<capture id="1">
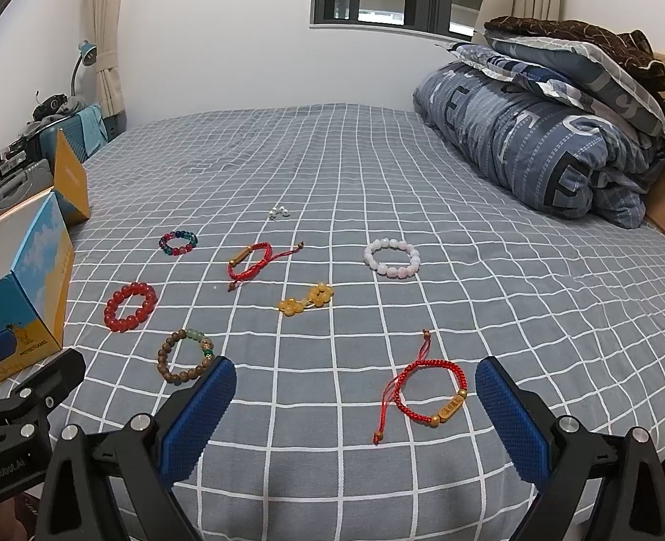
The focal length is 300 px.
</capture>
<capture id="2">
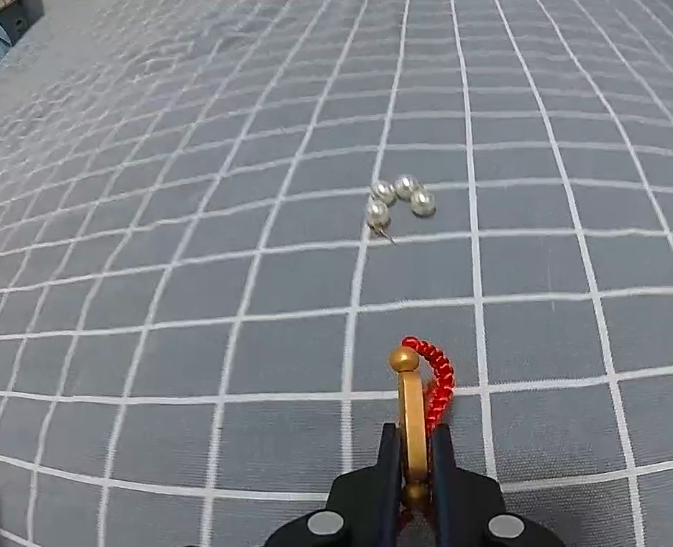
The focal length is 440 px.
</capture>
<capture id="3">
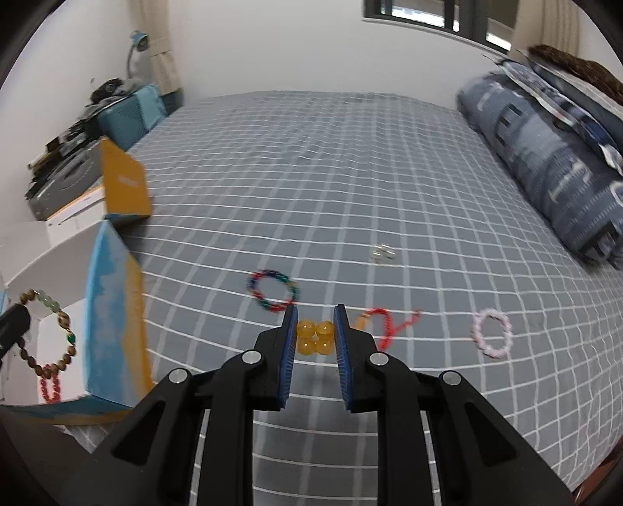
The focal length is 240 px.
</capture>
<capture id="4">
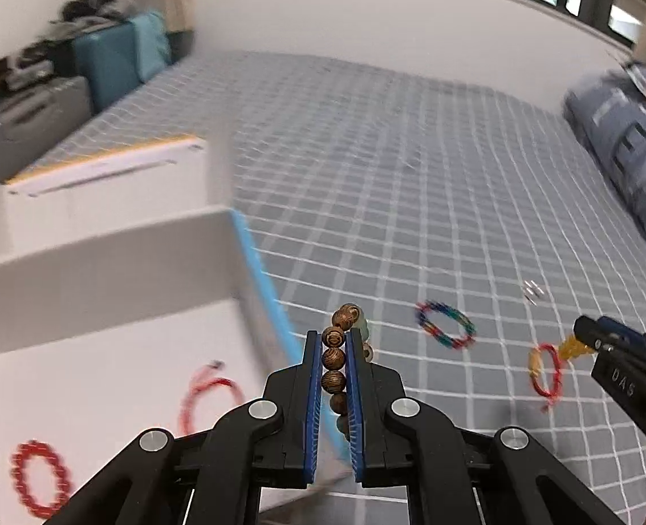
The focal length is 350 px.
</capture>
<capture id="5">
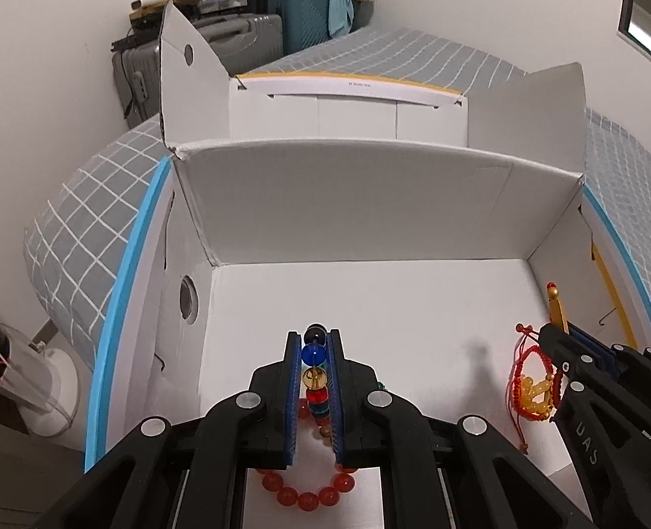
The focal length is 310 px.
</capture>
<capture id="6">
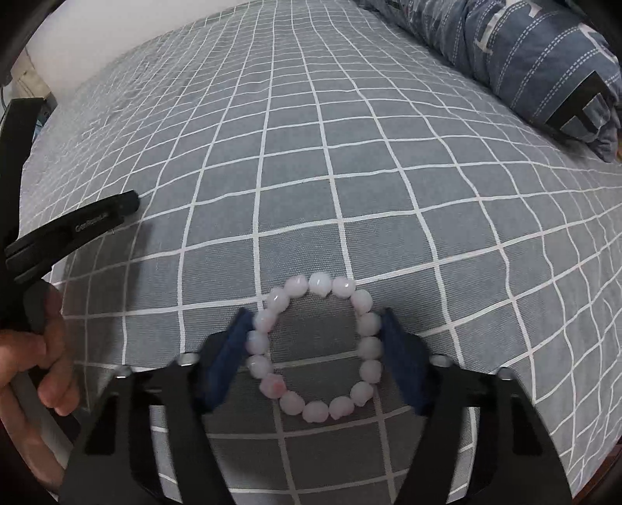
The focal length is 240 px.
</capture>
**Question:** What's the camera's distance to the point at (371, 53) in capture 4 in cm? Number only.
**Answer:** 103.0

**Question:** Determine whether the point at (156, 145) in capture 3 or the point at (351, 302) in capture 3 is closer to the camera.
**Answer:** point at (351, 302) in capture 3

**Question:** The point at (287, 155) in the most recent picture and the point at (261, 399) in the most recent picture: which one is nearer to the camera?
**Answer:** point at (261, 399) in the most recent picture

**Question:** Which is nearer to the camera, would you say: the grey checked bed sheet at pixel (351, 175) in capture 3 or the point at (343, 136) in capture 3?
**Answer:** grey checked bed sheet at pixel (351, 175) in capture 3

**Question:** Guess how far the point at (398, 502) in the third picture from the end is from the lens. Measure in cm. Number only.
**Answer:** 23.0

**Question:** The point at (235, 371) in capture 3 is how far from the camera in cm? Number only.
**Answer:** 6.8

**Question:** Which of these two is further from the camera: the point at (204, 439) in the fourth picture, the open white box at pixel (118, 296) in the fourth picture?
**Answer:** open white box at pixel (118, 296) in the fourth picture

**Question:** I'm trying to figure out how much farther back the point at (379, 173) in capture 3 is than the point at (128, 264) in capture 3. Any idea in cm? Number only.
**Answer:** 26.6

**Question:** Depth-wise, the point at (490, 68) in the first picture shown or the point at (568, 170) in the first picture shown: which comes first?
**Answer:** point at (568, 170) in the first picture shown

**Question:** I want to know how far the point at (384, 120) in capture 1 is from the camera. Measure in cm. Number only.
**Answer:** 99.9

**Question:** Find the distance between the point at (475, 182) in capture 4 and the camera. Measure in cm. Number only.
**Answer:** 65.9

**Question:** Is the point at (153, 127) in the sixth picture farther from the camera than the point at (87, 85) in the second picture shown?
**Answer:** no

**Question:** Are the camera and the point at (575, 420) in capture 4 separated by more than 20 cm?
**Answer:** yes

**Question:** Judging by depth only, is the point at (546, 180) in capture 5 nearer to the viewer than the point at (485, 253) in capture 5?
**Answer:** yes

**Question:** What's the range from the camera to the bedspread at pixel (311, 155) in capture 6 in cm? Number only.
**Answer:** 16.6

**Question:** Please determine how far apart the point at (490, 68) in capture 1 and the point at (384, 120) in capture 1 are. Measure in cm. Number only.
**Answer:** 46.9

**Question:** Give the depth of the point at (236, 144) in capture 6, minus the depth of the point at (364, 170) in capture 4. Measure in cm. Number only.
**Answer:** -45.6

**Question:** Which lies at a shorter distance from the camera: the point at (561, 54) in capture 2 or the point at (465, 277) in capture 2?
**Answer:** point at (465, 277) in capture 2

